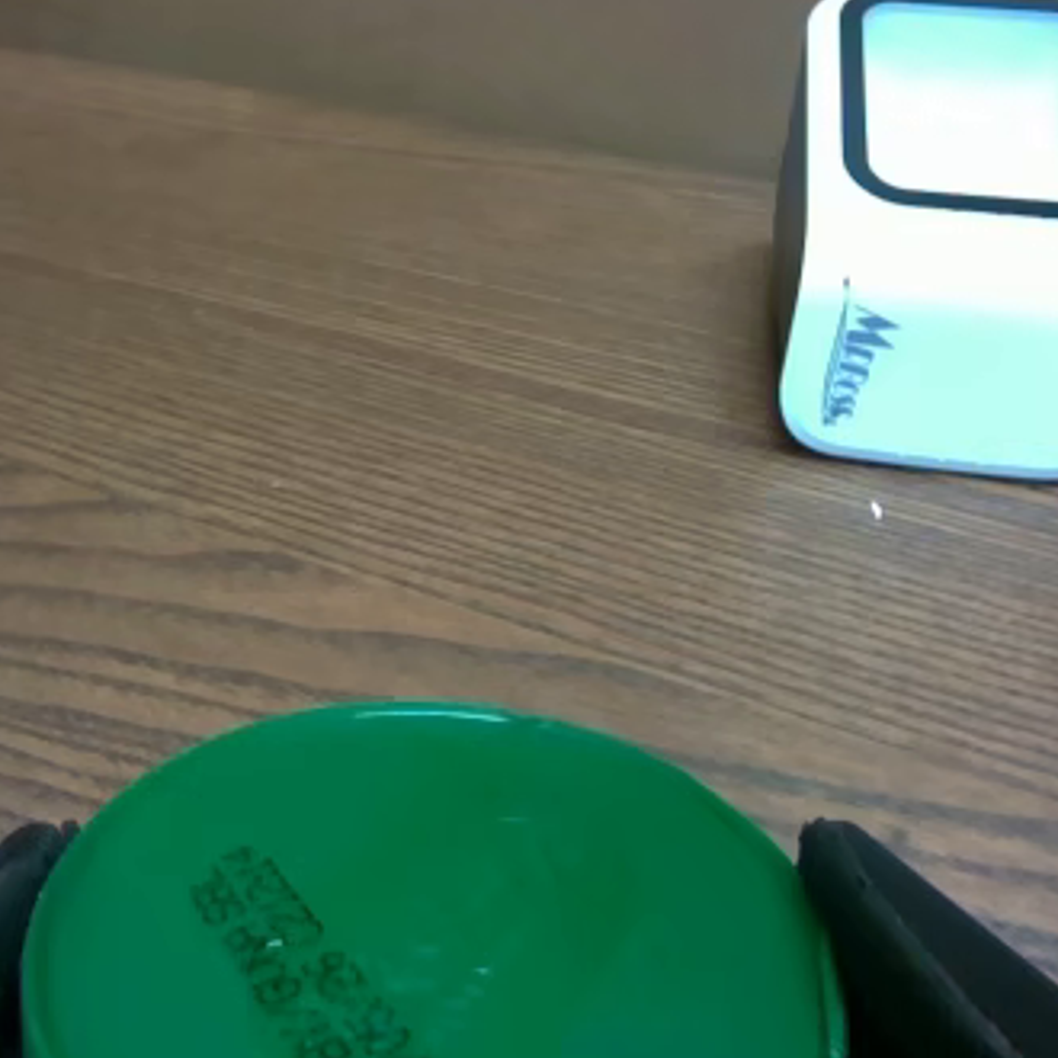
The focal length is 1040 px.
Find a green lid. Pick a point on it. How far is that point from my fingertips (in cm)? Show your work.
Where the fingertips would meet: pixel (446, 880), depth ~ 9.5 cm
Green lid: pixel (405, 889), depth ~ 7.7 cm
Forward = object depth - fingertip depth = 7.7 - 9.5 = -1.8 cm
Right of the fingertips ~ -0.3 cm
Down from the fingertips ~ -0.6 cm
Distance = sqrt(forward**2 + right**2 + down**2) = sqrt((-1.8)**2 + (-0.3)**2 + (-0.6)**2) = 1.9 cm
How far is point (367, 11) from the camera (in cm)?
43.6
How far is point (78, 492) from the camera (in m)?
0.264
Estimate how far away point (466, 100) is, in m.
0.441
